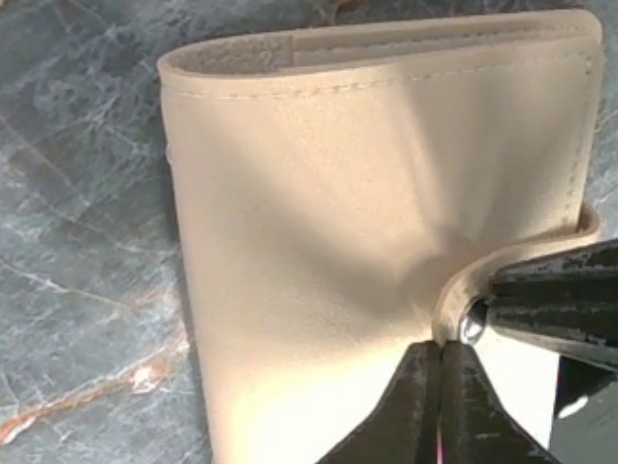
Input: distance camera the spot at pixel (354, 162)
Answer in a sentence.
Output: I'd estimate 5.4 in.
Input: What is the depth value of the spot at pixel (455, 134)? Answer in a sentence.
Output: The depth is 5.4 in.
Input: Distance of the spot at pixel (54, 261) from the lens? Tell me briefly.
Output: About 5.8 in.
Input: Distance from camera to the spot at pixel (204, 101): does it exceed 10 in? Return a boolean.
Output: false
